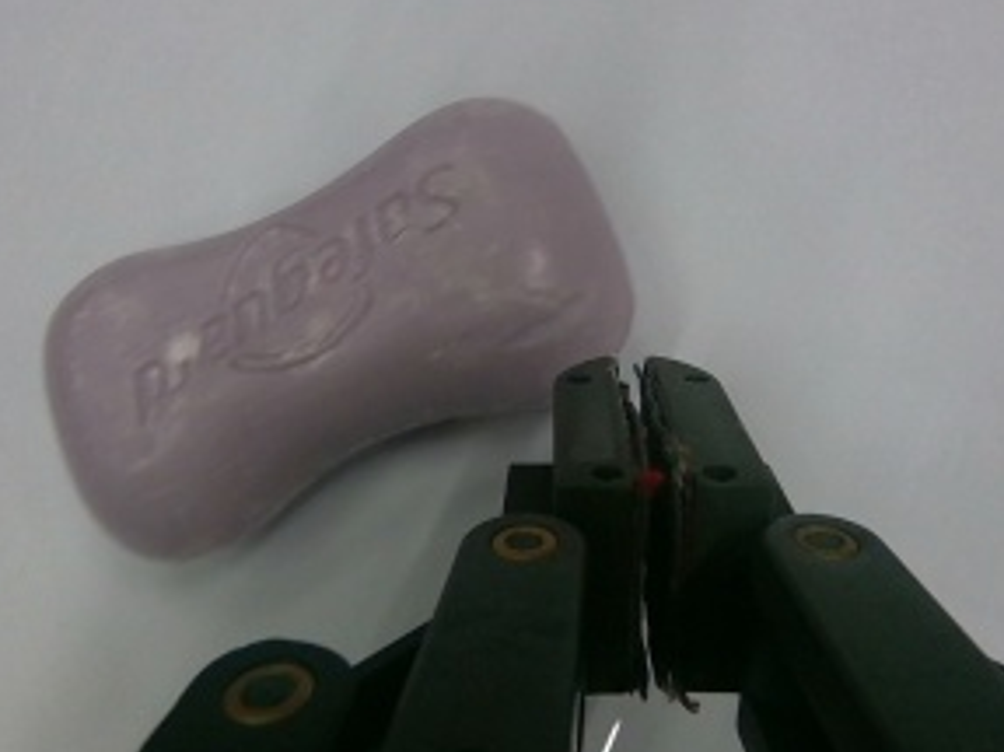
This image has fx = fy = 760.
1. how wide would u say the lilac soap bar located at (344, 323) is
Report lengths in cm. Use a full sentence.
The width of the lilac soap bar located at (344, 323) is 4.0 cm.
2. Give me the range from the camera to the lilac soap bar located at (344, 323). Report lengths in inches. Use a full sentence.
The depth of the lilac soap bar located at (344, 323) is 4.4 in.
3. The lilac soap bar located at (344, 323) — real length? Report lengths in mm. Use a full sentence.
End to end, the lilac soap bar located at (344, 323) spans about 90 mm.
